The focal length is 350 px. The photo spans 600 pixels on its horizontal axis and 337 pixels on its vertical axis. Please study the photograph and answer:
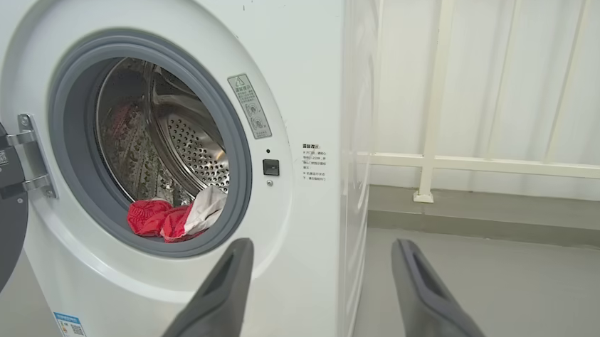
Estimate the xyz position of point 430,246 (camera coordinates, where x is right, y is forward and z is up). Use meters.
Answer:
(0.412, 1.076, -0.247)

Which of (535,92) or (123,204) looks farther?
(535,92)

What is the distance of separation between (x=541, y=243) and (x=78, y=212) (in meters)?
1.242

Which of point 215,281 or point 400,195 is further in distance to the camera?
point 400,195

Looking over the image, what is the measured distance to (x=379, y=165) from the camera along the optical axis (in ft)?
4.043

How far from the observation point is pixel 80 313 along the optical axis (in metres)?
0.647

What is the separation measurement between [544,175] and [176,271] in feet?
3.954

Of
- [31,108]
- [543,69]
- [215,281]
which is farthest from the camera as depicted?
[543,69]

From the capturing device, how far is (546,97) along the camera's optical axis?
109.5 centimetres

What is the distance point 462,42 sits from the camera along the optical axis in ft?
3.619

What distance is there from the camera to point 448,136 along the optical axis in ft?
3.940

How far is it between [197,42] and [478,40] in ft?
3.224

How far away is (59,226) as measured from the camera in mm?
596

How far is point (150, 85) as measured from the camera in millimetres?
813

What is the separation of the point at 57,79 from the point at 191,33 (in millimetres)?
231

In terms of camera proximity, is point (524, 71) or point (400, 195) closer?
point (524, 71)

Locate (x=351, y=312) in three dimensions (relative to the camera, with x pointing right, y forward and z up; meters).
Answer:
(0.103, 0.673, -0.287)

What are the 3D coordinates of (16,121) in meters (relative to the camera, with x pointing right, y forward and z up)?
(-0.440, 0.543, 0.074)

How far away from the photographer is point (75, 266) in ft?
1.981

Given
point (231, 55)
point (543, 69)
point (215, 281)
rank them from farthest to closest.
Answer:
point (543, 69), point (231, 55), point (215, 281)

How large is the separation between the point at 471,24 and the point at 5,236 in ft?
4.124

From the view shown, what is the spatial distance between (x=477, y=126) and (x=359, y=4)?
91.3cm

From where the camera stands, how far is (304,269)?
1.561 feet
